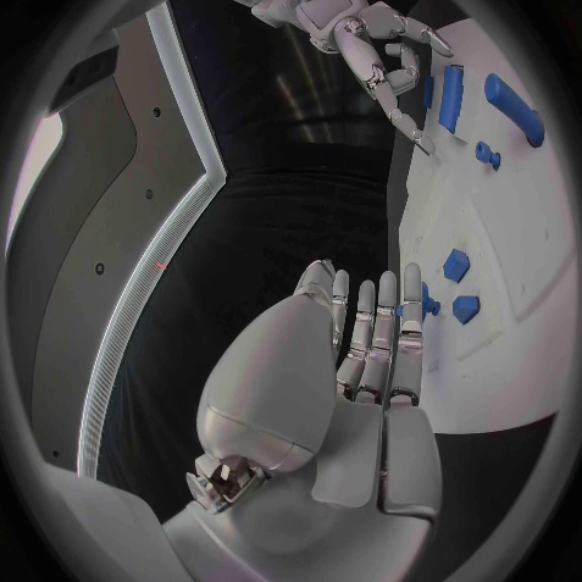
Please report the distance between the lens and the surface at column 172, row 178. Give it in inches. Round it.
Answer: 44
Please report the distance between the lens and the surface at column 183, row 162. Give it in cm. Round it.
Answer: 115
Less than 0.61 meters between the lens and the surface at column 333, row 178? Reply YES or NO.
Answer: NO
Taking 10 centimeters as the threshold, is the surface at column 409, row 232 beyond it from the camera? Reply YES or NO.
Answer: YES
